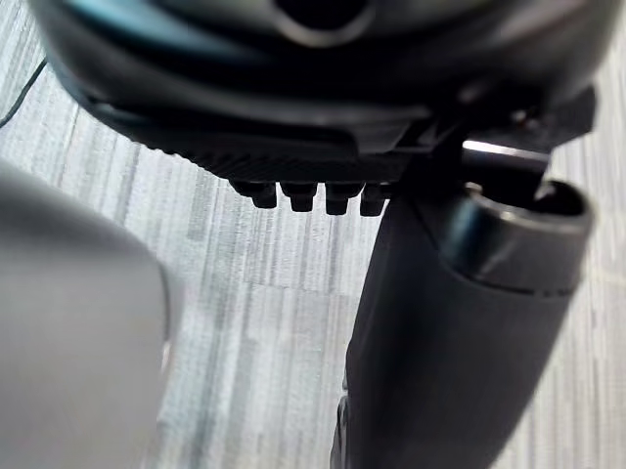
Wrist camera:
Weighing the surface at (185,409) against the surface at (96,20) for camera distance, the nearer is the surface at (96,20).
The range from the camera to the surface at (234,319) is 56.0 cm.
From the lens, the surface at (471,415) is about 5.5 cm away.
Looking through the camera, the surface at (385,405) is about 5.8 cm away.
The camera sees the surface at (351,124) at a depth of 4.4 cm.
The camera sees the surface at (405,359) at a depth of 5.3 cm.
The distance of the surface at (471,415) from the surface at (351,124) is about 5.7 cm.
